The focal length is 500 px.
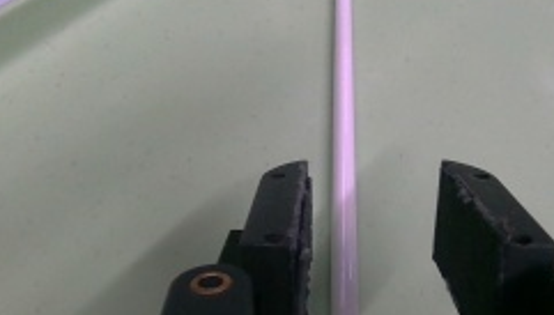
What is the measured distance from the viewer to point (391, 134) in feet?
0.490

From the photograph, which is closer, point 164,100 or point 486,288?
point 486,288

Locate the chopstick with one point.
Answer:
(339,70)

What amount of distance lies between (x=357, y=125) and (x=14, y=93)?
0.096m

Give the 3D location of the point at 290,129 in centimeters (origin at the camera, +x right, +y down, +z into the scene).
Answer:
(0.5, -0.8, 14.8)

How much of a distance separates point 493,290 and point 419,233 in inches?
2.57

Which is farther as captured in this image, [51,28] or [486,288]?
[51,28]

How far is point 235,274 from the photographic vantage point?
0.071m

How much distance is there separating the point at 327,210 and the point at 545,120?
0.267 ft

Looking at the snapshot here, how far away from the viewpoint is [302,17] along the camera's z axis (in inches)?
6.55

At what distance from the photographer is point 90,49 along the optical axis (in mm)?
154

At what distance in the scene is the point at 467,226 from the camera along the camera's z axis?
8.2cm

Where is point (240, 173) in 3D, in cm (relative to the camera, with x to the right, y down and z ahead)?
(-1.0, 0.5, 14.0)

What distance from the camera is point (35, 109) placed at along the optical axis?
0.144 meters

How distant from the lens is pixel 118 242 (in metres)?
0.130

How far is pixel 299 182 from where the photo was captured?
3.57 inches

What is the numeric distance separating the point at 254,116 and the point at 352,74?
0.035 m

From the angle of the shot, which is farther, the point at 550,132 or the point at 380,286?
the point at 550,132
